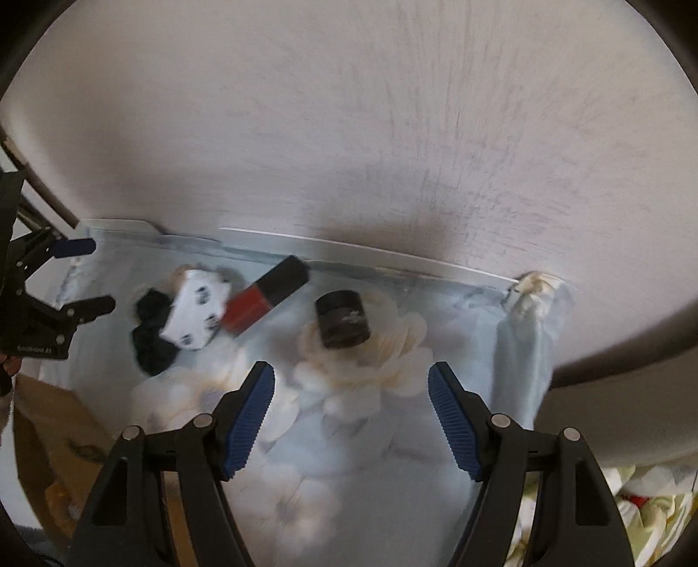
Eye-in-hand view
Q1. I'd like the distance from the camera to the point at <182, 398>.
A1. 19.0 cm

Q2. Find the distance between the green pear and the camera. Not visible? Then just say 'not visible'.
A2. not visible

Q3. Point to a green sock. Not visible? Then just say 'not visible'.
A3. not visible

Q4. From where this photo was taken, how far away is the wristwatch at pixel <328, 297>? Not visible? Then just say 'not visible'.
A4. not visible

Q5. Can you see the table?
A5. yes

